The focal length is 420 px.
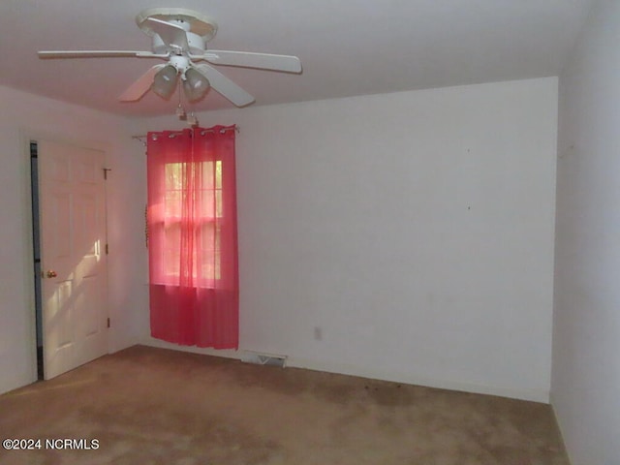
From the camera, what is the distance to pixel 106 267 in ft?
13.7

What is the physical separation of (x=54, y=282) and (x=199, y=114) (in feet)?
6.63

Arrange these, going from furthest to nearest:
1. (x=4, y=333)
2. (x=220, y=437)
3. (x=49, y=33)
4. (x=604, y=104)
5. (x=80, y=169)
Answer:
(x=80, y=169)
(x=4, y=333)
(x=220, y=437)
(x=49, y=33)
(x=604, y=104)

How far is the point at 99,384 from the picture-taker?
3.49 m

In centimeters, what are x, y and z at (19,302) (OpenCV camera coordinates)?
(-234, 57, 339)

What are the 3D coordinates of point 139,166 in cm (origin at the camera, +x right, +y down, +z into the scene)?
(-182, -71, 448)

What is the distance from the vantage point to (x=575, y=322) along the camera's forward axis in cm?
232

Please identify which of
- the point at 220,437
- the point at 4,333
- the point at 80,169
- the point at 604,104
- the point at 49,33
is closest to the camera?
the point at 604,104

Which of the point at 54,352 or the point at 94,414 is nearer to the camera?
the point at 94,414

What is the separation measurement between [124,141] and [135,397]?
257 centimetres

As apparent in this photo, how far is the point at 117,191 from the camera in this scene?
4.30 m

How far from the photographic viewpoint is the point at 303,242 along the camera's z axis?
3.82m

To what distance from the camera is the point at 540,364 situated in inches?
124

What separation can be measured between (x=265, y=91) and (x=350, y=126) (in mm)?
768

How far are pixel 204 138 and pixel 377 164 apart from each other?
5.45ft

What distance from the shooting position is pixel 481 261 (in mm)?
3258

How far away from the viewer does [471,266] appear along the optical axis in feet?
10.8

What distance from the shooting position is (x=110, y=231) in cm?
423

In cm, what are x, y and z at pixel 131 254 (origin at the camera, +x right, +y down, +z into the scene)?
(-191, 23, 448)

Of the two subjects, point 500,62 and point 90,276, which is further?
point 90,276

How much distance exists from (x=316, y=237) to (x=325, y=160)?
0.69 metres

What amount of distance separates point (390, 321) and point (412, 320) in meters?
0.18

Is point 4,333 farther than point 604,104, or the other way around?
point 4,333
